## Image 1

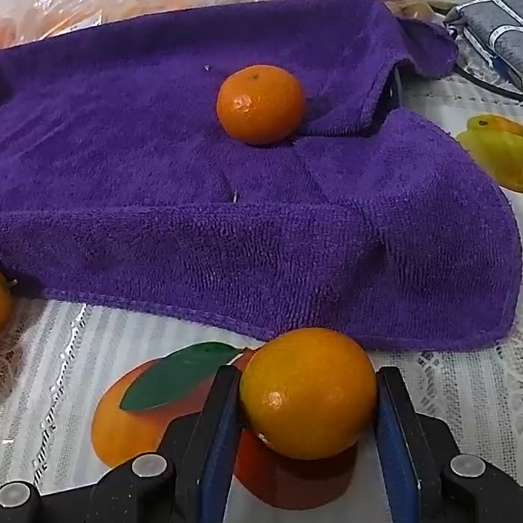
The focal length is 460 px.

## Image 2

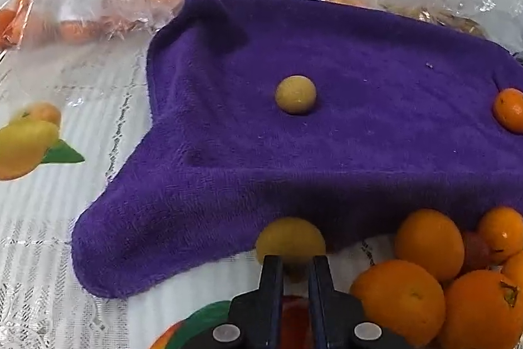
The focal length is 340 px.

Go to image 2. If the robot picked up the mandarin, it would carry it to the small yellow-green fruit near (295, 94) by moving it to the left in the frame.
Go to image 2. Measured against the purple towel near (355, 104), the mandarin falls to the right in the image.
